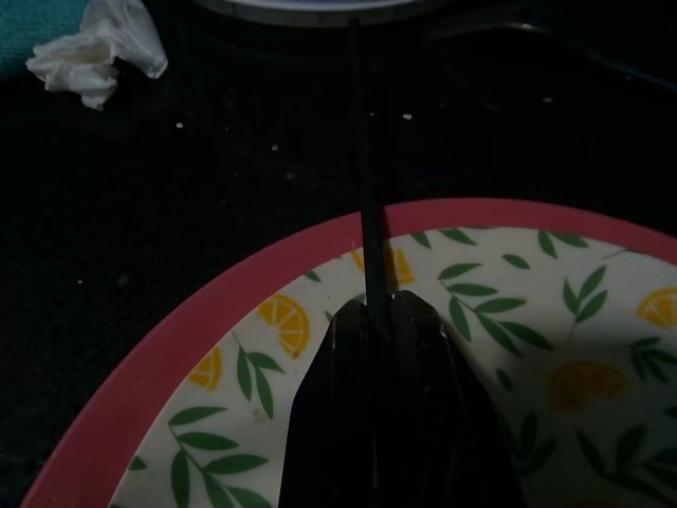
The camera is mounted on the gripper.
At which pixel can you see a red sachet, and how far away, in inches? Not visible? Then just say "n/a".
n/a
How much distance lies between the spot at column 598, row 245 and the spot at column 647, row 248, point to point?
~0.5 inches
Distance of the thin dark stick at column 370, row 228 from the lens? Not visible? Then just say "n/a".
~5.0 inches
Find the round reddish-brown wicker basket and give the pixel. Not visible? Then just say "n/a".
n/a
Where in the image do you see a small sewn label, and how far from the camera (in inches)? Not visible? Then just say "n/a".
n/a
